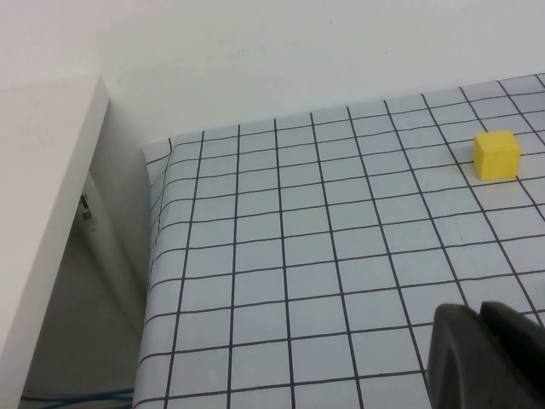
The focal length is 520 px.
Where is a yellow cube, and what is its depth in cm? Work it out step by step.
Position in the image: (496, 149)
Endpoints: (497, 131), (497, 178)
Size in pixels = 178 - 131 = 47 px
True size ≈ 5.2 cm
Depth = focal length * true size / size in pixels = 520 * 5.2 / 47 = 57.5 cm
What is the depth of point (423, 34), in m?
0.690
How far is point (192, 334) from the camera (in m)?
0.476
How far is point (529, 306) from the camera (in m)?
0.445
